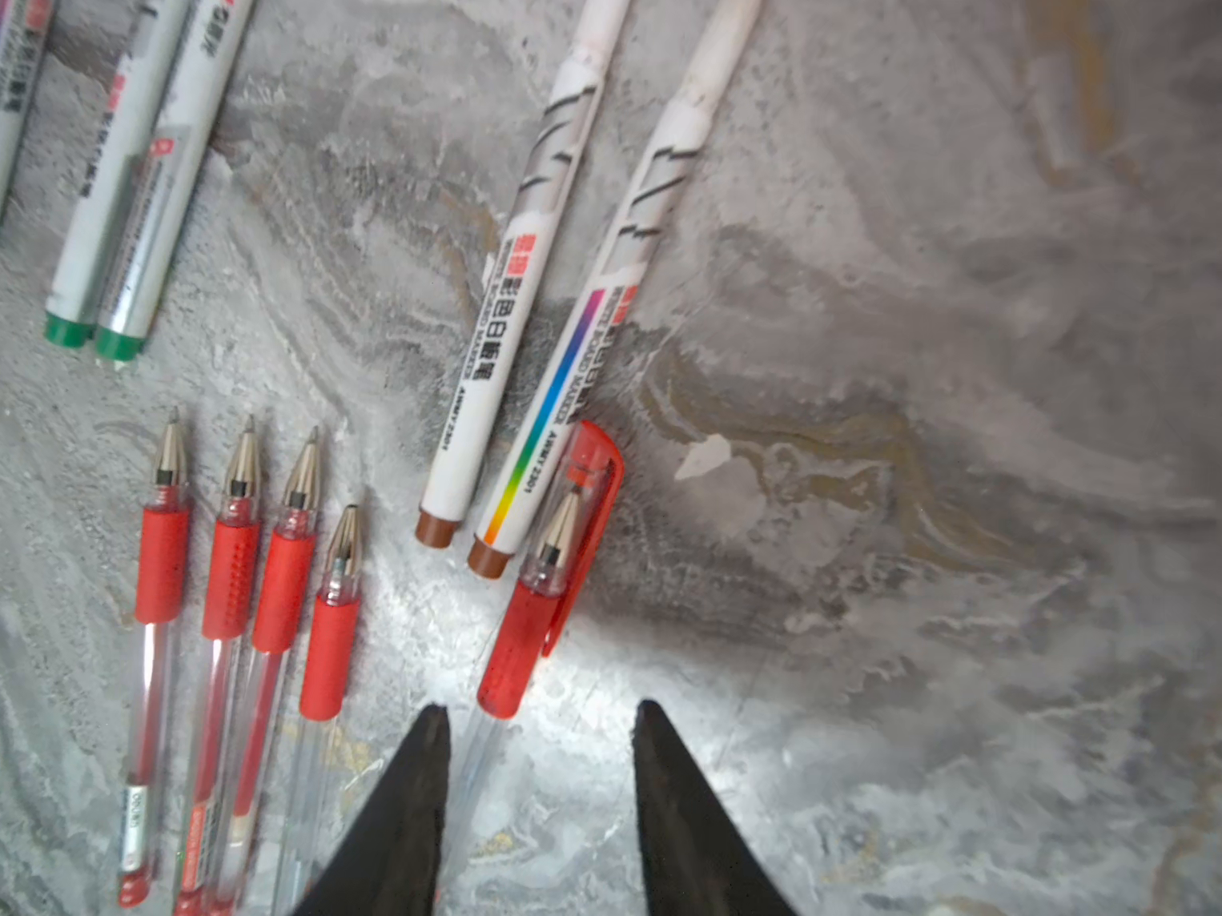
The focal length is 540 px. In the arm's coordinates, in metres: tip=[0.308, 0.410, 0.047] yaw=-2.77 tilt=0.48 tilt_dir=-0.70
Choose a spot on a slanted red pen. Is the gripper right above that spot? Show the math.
Slanted red pen: pixel (584, 490)
Where the gripper would land: (580, 657)
Offset right in the image ≈ 0.002 m
Offset up in the image ≈ 0.038 m
Image right, in the arm's axes = (cos(yaw), sin(yaw)) = (cos(-2.77), sin(-2.77)) = (-0.932, -0.363)
Image up, in the arm's axes = (-sin(yaw), cos(yaw)) = (0.363, -0.932)
Move = offset right × image right + offset up × image up = 0.002 × (-0.932, -0.363) + 0.038 × (0.363, -0.932) = (0.012, -0.036) m
New position = tip + move = (0.308, 0.410) + (0.012, -0.036) = (0.320, 0.374) m
Length of the move = √(0.012² + (-0.036)²) = 0.038 m
Lined up (within 0.02 m)? 0.038 ≥ 0.02, so no
